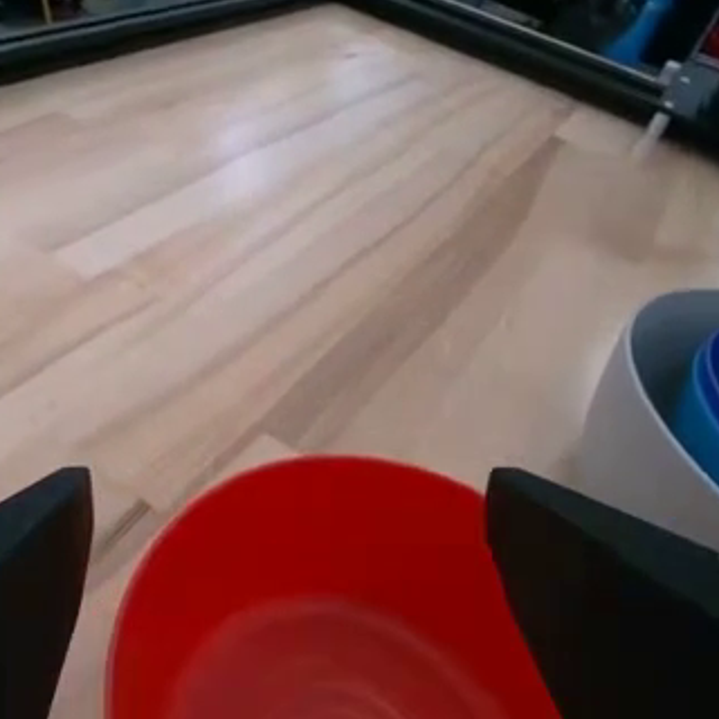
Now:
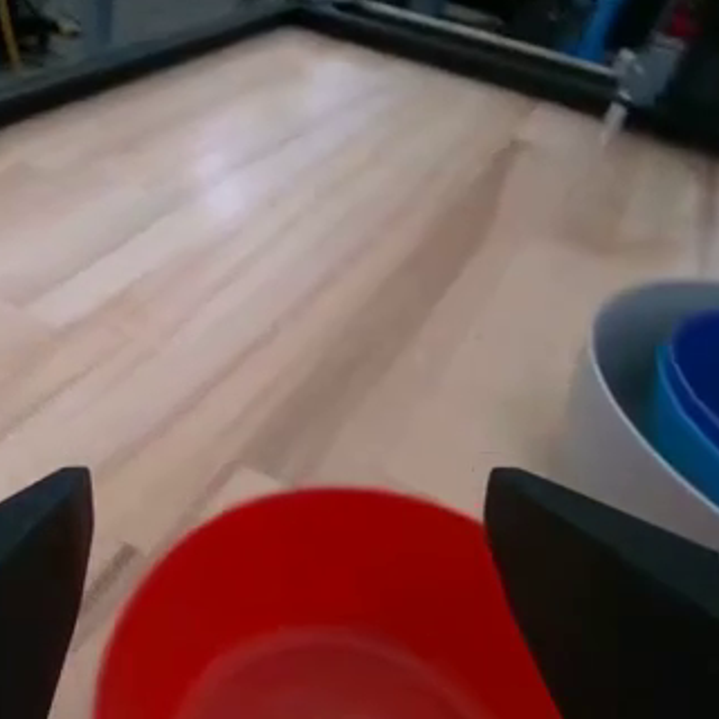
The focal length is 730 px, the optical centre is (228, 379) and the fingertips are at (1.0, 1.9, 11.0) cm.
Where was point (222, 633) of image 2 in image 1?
[231, 597]
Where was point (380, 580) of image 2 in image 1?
[394, 553]
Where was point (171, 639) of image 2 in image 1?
[184, 597]
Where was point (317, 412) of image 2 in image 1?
[340, 385]
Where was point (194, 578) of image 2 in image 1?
[204, 543]
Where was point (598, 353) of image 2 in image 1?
[634, 353]
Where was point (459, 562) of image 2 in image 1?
[465, 539]
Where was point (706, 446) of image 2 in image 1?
out of view
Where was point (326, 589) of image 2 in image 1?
[338, 560]
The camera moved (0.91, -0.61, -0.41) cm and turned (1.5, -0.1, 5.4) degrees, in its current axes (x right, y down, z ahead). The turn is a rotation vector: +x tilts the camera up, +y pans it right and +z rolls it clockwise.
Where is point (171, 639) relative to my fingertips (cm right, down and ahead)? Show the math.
In image 1: (184, 597)
Lens distortion: small
Corrected for the turn = (184, 597) rotated by (-1.5, 0.1, -5.4) degrees = (207, 621)
Shift in x = 207 - 171 = 36 px
Pixels from centre = 207 - 228 = -21 px
Depth = (focal length · move right - pixels from centre · move ahead) / shift = (730 · 0.91 - (-21) · (-0.41)) / 36 = (664.3 - 8.61) / 36 = 655.69 / 36 = 18.2 cm
Right of the camera = (x - centre x) · depth / focal length = (171 - 228) · 18.2 / 730 = -1.4 cm
Down from the camera = (y - centre y) · depth / focal length = (639 - 379) · 18.2 / 730 = 6.5 cm
Offset = (right, down, depth) - fingertips = (-1.4, 6.5, 18.2) - (1.0, 1.9, 11.0) = (-2.4, 4.6, 7.2) cm
If I closed now, would that point be between the fingertips? no
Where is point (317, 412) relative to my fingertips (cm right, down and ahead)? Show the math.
In image 1: (340, 385)
Lens distortion: small
Corrected for the turn = (340, 385) rotated by (-1.5, 0.1, -5.4) degrees = (342, 393)
Shift in x = 342 - 317 = 25 px
Pixels from centre = 342 - 228 = 114 px
Depth = (focal length · move right - pixels from centre · move ahead) / shift = (730 · 0.91 - 114 · (-0.41)) / 25 = (664.3 - (-46.74)) / 25 = 711.04 / 25 = 28.4 cm
Right of the camera = (x - centre x) · depth / focal length = (317 - 228) · 28.4 / 730 = 3.5 cm
Down from the camera = (y - centre y) · depth / focal length = (412 - 379) · 28.4 / 730 = 1.3 cm
Offset = (right, down, depth) - fingertips = (3.5, 1.3, 28.4) - (1.0, 1.9, 11.0) = (2.5, -0.6, 17.4) cm
If I closed now, would that point be between the fingertips? no
